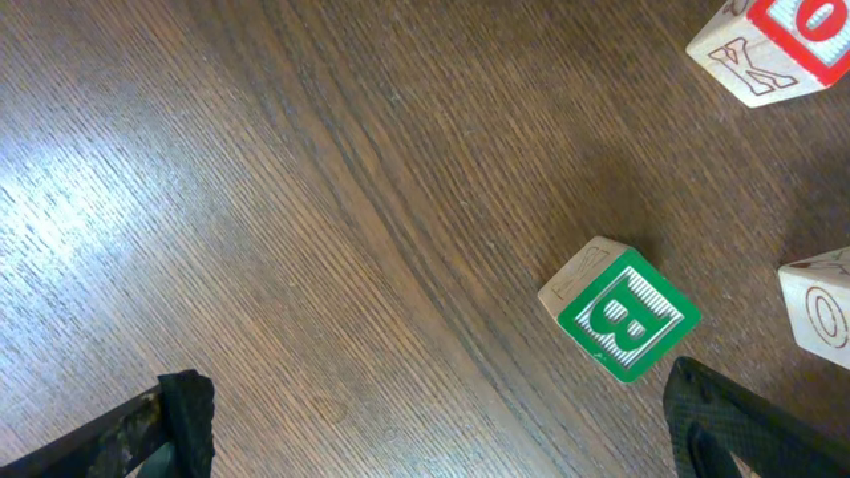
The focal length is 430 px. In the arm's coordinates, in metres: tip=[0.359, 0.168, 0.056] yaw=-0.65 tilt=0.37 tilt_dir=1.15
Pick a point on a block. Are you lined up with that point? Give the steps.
Block: pixel (772, 45)
Going straight down, the gripper lands at: (444, 297)
Offset right in the picture ≈ 0.112 m
Offset up in the picture ≈ 0.096 m
Picture right, in the arm's axes = (cos(yaw), sin(yaw)) = (cos(-0.65), sin(-0.65)) = (0.796, -0.605)
Picture up, in the arm's axes = (-sin(yaw), cos(yaw)) = (0.605, 0.796)
Move = offset right × picture right + offset up × picture up = 0.112 × (0.796, -0.605) + 0.096 × (0.605, 0.796) = (0.147, 0.009) m
New position = tip + move = (0.359, 0.168) + (0.147, 0.009) = (0.506, 0.177) m
Length of the move = √(0.147² + 0.009²) = 0.147 m
Lined up (within 0.02 m)? 0.147 ≥ 0.02, so no
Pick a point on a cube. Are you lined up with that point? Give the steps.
Cube: pixel (813, 278)
Going straight down, the gripper lands at: (444, 297)
Offset right in the picture ≈ 0.147 m
Offset up in the picture ≈ 0.014 m
Picture right, in the arm's axes = (cos(yaw), sin(yaw)) = (cos(-0.65), sin(-0.65)) = (0.796, -0.605)
Picture up, in the arm's axes = (-sin(yaw), cos(yaw)) = (0.605, 0.796)
Move = offset right × picture right + offset up × picture up = 0.147 × (0.796, -0.605) + 0.014 × (0.605, 0.796) = (0.125, -0.078) m
New position = tip + move = (0.359, 0.168) + (0.125, -0.078) = (0.484, 0.090) m
Length of the move = √(0.125² + (-0.078)²) = 0.147 m
Lined up (within 0.02 m)? 0.147 ≥ 0.02, so no
